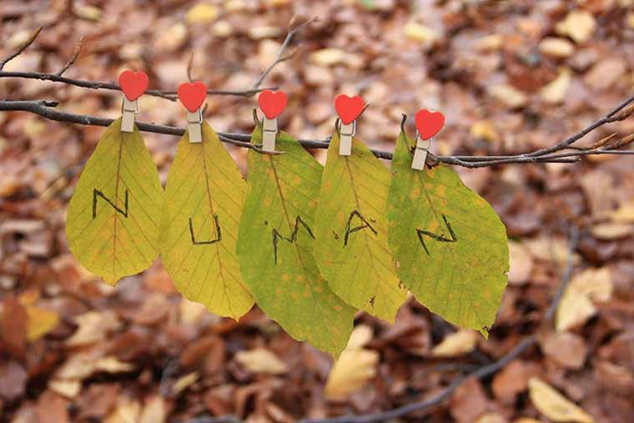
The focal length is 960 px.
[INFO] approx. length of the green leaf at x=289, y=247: 120 mm
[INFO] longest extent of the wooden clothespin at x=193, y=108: 31 mm
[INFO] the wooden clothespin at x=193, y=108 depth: 499 mm
